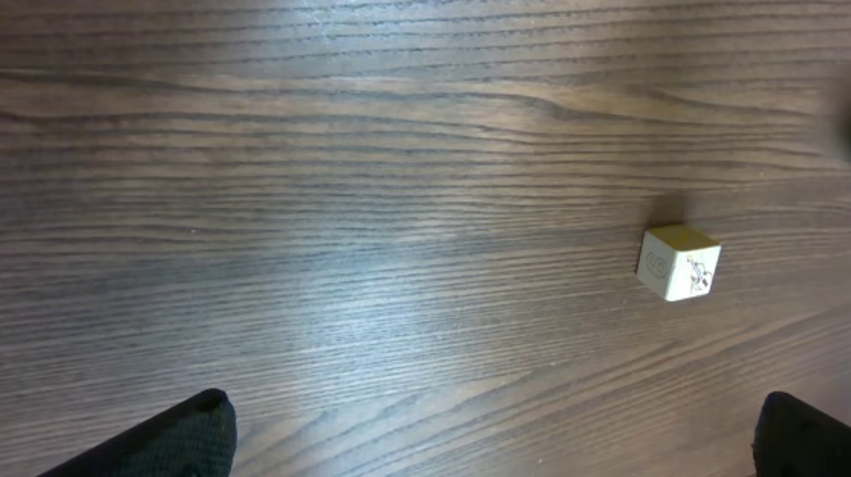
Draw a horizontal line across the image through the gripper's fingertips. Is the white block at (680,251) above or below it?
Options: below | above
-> above
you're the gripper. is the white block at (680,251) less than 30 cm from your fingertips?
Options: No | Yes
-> Yes
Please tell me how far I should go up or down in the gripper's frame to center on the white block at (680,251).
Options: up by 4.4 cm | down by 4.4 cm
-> down by 4.4 cm
